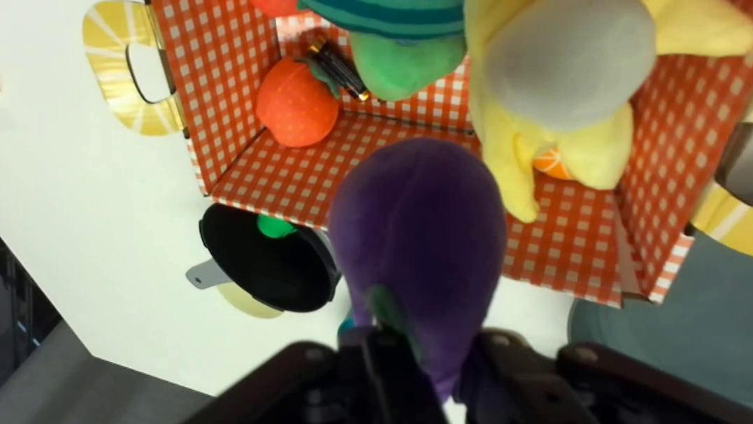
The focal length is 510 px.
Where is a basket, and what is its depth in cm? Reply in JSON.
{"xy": [564, 262], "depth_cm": 26.8}
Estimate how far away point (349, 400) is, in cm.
12.2
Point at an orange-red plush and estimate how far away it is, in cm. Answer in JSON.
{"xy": [296, 104], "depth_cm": 32.2}
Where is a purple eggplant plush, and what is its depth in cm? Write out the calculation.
Location: (418, 210)
Endpoints: (328, 223), (494, 291)
Size in the image = √((494 − 328)² + (291 − 223)²) = 179 px
Physical size ≈ 5.1 cm
Distance from the camera = focal length × physical size / size in the image = 510 × 5.1 / 179 = 14.5 cm
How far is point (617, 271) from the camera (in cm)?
26.0
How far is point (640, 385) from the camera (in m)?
0.11
